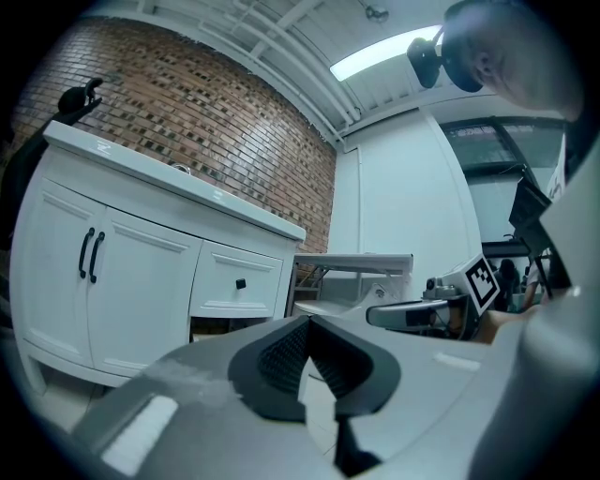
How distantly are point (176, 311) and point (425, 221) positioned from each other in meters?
1.54

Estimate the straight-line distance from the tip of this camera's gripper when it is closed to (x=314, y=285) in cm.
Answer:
118.6

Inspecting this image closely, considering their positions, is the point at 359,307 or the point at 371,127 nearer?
the point at 359,307

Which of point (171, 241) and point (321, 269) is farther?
point (321, 269)

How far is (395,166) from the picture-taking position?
3.976ft

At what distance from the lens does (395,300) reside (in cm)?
63.3

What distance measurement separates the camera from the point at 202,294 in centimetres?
34.3

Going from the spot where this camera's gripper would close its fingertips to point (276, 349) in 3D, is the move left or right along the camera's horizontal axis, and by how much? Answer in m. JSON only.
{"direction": "left", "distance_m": 0.023}

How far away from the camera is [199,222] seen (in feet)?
1.15

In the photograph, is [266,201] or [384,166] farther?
[384,166]

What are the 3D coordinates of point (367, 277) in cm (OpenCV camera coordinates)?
(55.7, 30.0, 112.2)

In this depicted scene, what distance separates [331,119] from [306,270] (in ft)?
6.84

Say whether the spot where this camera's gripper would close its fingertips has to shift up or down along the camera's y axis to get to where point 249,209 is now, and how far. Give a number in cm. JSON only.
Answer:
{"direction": "up", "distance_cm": 15.5}

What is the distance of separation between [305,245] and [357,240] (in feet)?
1.66

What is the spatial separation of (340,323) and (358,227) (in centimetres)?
136.5

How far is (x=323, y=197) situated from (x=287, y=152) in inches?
23.83

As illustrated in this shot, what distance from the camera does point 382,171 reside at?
1.30 m

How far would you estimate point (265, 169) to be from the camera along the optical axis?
103.0 centimetres

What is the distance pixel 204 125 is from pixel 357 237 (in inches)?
60.90

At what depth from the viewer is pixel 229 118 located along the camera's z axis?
79.7 centimetres

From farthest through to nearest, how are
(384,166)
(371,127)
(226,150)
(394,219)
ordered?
1. (371,127)
2. (384,166)
3. (394,219)
4. (226,150)

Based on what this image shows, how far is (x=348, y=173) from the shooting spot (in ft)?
5.21

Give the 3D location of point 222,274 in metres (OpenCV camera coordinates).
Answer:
(-0.240, 0.098, 0.389)

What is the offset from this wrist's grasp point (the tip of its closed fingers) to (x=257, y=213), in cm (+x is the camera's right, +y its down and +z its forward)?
(-15.4, -14.6, 33.4)

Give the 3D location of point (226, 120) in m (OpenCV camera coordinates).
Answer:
(-0.562, -0.902, 0.784)

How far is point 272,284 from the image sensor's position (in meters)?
0.51

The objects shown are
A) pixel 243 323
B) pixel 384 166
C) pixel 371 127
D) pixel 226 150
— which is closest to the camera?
pixel 243 323
